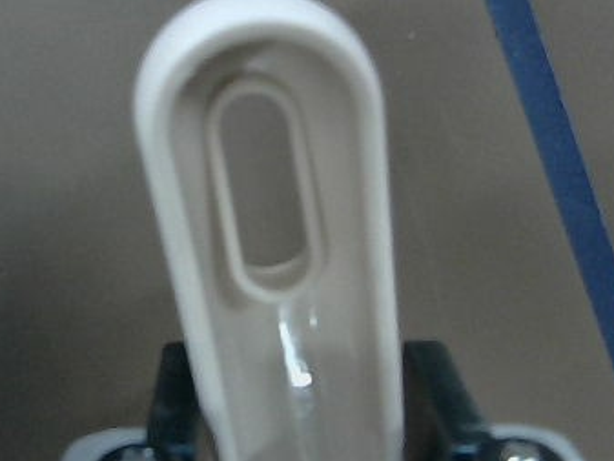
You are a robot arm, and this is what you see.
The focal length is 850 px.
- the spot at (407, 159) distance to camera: 0.21 m
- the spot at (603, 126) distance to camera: 0.21 m
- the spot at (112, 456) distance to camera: 0.11 m
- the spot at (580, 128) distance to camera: 0.21 m
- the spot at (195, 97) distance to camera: 0.13 m
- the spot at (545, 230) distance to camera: 0.22 m
